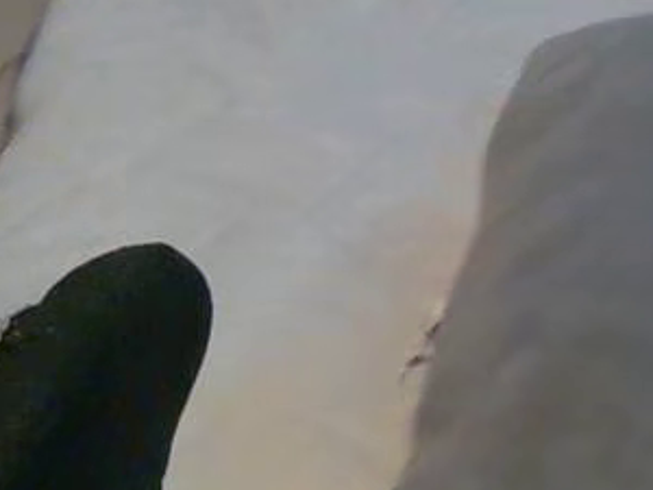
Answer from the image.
range to pixel (497, 314) ... 8.5 inches
camera range to pixel (353, 194) ... 17.8 inches
camera range to pixel (70, 382) ... 2.9 inches
pixel (88, 164) vs pixel (107, 340) nearer ... pixel (107, 340)
real distance pixel (353, 194) to pixel (70, 382) ... 15.0 inches
